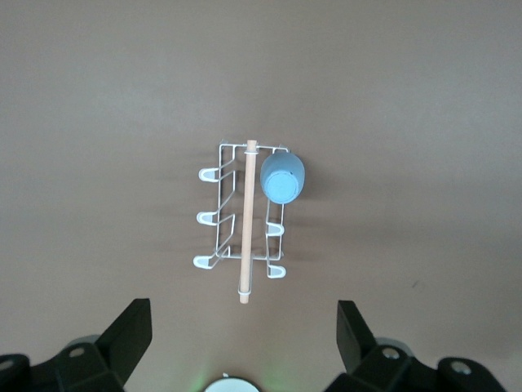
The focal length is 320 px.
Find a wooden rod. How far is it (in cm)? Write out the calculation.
Location: (250, 151)
Endpoints: (244, 303), (251, 141)
Span in the image = √((251 − 244)² + (303 − 141)²) = 162 px
True span ≈ 24.9 cm
Distance from the camera = focal length × true span / span in the image = 320 × 24.9 / 162 = 49.2 cm
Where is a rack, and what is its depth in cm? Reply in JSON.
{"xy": [207, 220], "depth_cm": 49.1}
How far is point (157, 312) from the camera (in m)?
0.693
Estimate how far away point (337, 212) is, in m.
0.647
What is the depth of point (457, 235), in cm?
65.6
